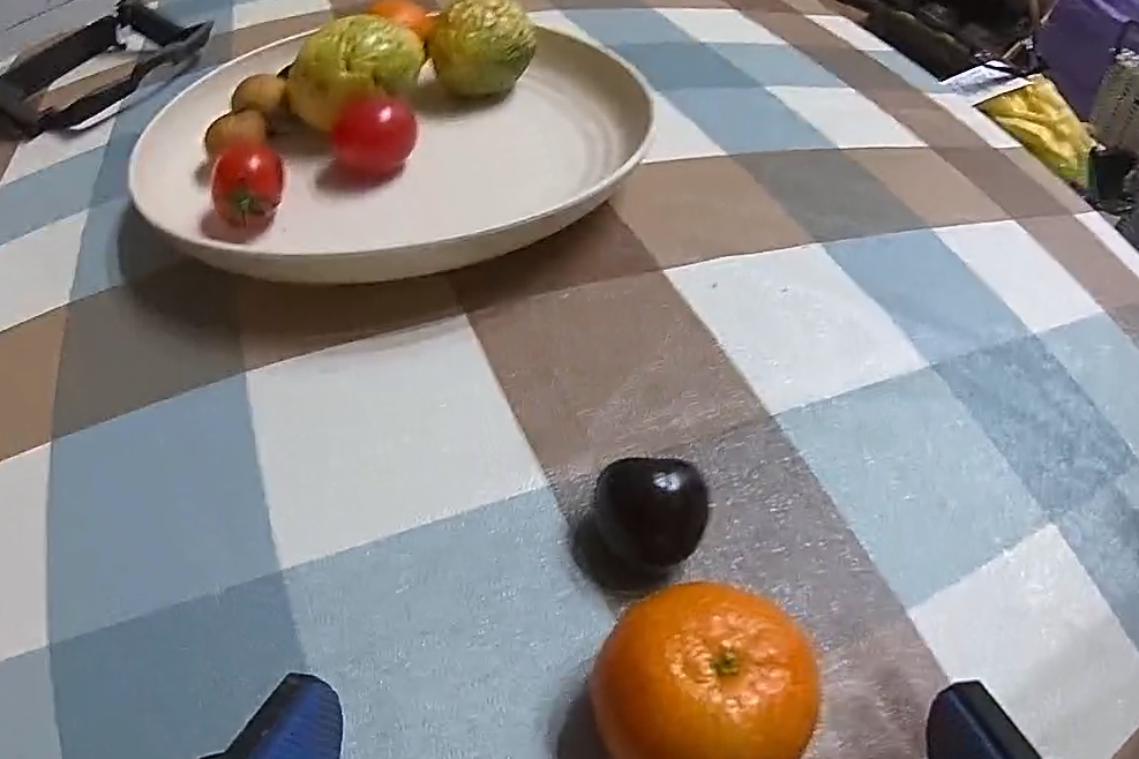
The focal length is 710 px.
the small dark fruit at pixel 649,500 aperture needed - 2.4 centimetres
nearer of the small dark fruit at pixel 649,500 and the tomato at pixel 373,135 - the small dark fruit
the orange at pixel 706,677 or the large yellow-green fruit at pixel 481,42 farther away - the large yellow-green fruit
